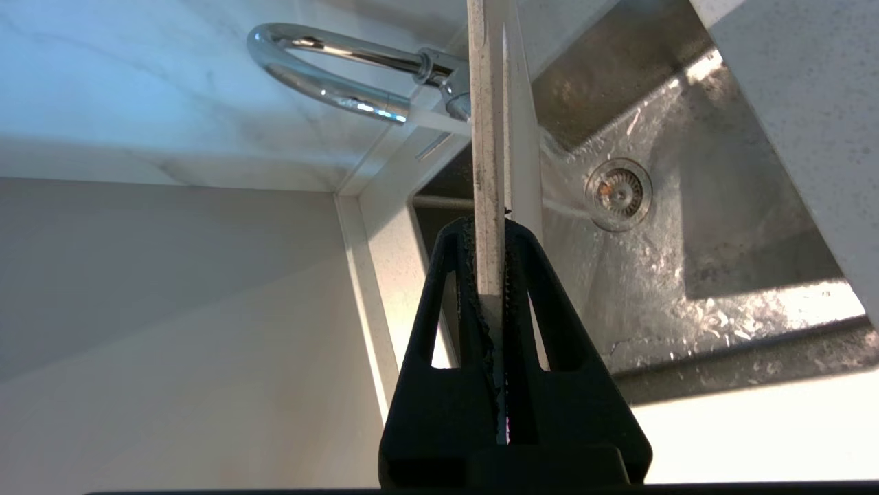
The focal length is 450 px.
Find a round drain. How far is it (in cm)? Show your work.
Location: (618, 184)
Endpoints: (618, 158), (618, 231)
Apparent size = 231 - 158 = 73 px
Physical size ≈ 11.4 cm
Depth = focal length · physical size / apparent size = 450 · 11.4 / 73 = 70.3 cm
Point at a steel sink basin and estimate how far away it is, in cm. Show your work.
Location: (715, 301)
Endpoints: (571, 45), (760, 383)
Apparent size = √((760 - 571)² + (383 - 45)²) = 387 px
Physical size ≈ 47.1 cm
Depth = focal length · physical size / apparent size = 450 · 47.1 / 387 = 54.8 cm
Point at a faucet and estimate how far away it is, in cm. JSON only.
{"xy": [437, 69], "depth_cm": 54.4}
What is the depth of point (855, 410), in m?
0.437
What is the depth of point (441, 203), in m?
0.801
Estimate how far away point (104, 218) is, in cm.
65.0
